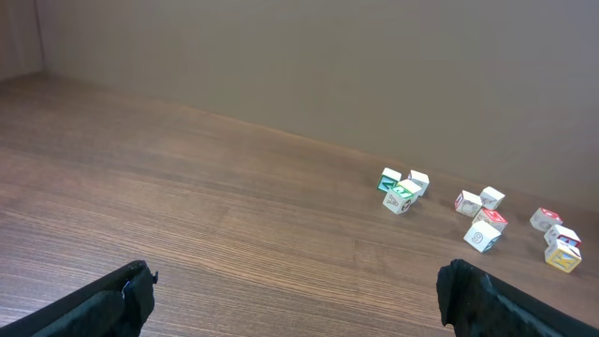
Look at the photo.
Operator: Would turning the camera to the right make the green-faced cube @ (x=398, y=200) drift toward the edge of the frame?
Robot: no
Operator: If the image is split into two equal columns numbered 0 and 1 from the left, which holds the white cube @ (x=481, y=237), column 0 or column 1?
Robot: column 1
